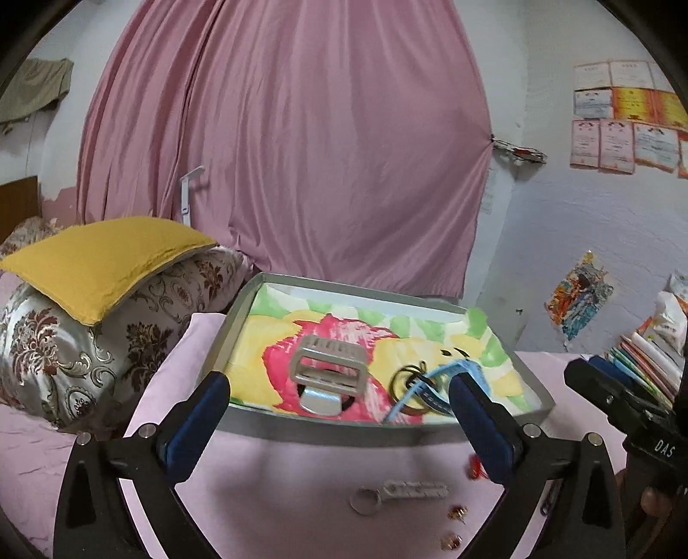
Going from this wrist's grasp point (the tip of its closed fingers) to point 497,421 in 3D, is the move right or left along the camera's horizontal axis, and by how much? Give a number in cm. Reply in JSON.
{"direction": "right", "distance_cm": 5.0}

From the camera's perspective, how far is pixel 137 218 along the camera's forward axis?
58.1 centimetres

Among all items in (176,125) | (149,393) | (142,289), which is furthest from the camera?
(176,125)

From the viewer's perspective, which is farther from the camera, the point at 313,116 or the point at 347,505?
the point at 313,116

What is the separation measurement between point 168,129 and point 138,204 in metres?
0.449

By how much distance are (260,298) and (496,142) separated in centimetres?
151.7

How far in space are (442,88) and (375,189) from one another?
2.271 ft

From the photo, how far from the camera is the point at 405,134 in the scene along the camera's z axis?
1.069 meters

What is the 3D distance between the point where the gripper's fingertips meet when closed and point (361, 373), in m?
0.068

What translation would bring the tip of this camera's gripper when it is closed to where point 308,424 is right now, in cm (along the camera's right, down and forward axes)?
(-2.0, 4.7, 2.8)

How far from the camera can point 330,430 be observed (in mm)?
163

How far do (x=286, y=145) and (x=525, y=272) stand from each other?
4.532 feet

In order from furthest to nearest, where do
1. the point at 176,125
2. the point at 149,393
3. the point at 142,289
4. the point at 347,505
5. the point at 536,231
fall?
the point at 536,231 → the point at 176,125 → the point at 142,289 → the point at 149,393 → the point at 347,505

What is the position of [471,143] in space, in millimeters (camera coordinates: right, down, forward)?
(695, -827, 1101)

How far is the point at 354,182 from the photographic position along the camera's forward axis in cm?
117.1

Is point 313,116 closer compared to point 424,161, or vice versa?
point 313,116

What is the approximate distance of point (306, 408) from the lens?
7.62 inches

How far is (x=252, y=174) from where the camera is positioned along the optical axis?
3.707 feet

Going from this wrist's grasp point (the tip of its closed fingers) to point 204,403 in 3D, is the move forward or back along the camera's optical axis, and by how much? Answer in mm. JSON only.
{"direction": "back", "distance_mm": 53}

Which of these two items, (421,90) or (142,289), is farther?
(421,90)

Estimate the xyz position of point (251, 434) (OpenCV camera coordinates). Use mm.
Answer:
(-64, 97, 166)

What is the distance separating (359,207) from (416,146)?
16.89 inches

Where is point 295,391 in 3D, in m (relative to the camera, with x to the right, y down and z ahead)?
(-0.038, 0.080, 0.218)

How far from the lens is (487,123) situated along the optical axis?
104.6cm

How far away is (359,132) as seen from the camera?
106.2 centimetres

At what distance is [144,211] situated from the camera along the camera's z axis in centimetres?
111.1

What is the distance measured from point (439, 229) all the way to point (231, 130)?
1.183m
